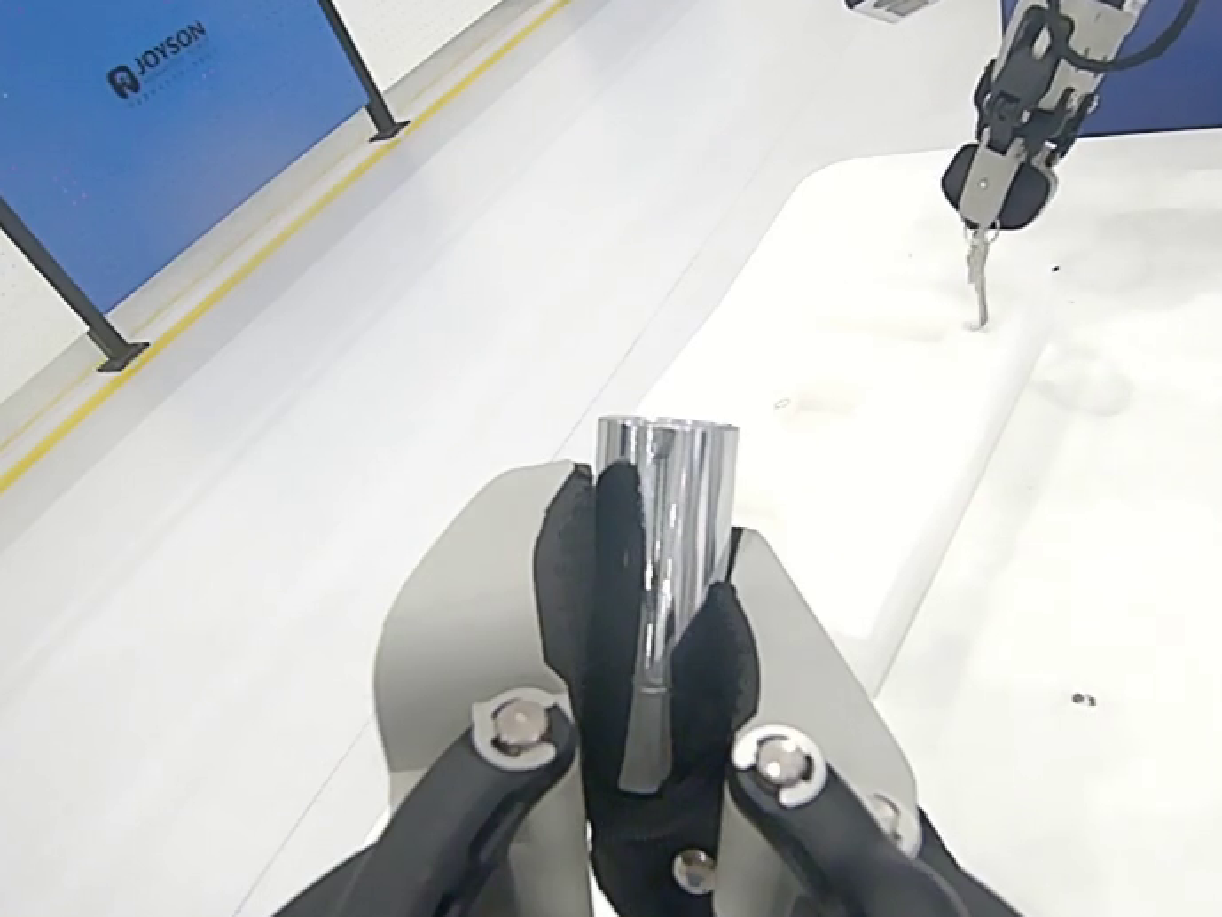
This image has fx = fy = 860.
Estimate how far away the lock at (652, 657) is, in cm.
11.9
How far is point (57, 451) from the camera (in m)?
2.416
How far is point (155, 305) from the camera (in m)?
2.790
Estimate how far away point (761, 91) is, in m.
2.499
